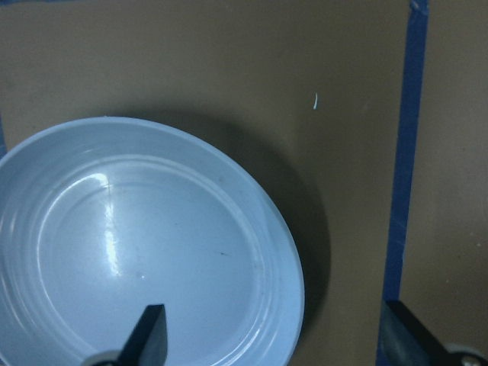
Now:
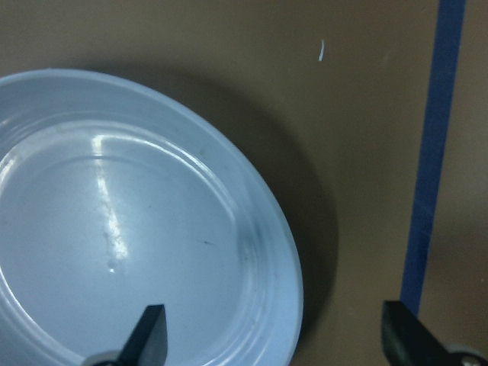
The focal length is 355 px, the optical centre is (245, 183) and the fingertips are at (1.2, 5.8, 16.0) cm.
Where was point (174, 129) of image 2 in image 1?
[198, 161]
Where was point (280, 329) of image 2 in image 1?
[285, 325]
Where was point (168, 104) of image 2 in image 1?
[194, 141]
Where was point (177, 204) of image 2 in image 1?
[198, 222]
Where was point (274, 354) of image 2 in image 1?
[279, 347]
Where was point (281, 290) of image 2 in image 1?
[286, 292]
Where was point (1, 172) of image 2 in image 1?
[50, 198]
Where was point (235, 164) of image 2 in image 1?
[249, 189]
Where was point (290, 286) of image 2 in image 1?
[293, 288]
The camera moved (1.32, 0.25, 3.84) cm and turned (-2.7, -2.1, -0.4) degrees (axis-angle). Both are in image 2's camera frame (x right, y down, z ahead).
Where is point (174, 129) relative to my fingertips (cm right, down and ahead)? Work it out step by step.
Same point in image 1: (198, 161)
Lens distortion: small
Corrected for the turn = (198, 161) rotated by (2.7, 2.1, 0.4) degrees = (211, 144)
Disparity in x = 211 - 174 = 37 px
Pixels from centre = 211 - 245 = -34 px
Depth = (focal length × move right - pixels from centre × move ahead) / disparity = (355 × 1.32 - (-34) × 3.84) / 37 = (468.6 - (-130.56)) / 37 = 599.16 / 37 = 16.2 cm
Right of the camera = (x - centre x) × depth / focal length = (174 - 245) × 16.2 / 355 = -3.2 cm
Down from the camera = (y - centre y) × depth / focal length = (129 - 183) × 16.2 / 355 = -2.5 cm
From the fingertips = (right, down, depth) - fingertips = (-3.2, -2.5, 16.2) - (1.2, 5.8, 16.0) = (-4.4, -8.3, 0.2) cm
Between the fingers? no
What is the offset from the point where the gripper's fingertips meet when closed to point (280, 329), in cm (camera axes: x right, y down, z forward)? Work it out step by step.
Same point in image 1: (285, 325)
Lens distortion: small
Corrected for the turn = (285, 325) rotated by (2.7, 2.1, 0.4) degrees = (296, 307)
Disparity in y = 307 - 329 = -22 px
Pixels from centre = 307 - 183 = 124 px
Depth = (focal length × move down - pixels from centre × move ahead) / disparity = (355 × 0.25 - 124 × 3.84) / (-22) = (88.75 - 476.16) / (-22) = -387.41 / (-22) = 17.6 cm
Right of the camera = (x - centre x) × depth / focal length = (280 - 245) × 17.6 / 355 = 1.7 cm
Down from the camera = (y - centre y) × depth / focal length = (329 - 183) × 17.6 / 355 = 7.2 cm
From the fingertips = (right, down, depth) - fingertips = (1.7, 7.2, 17.6) - (1.2, 5.8, 16.0) = (0.5, 1.4, 1.6) cm
Between the fingers? maybe
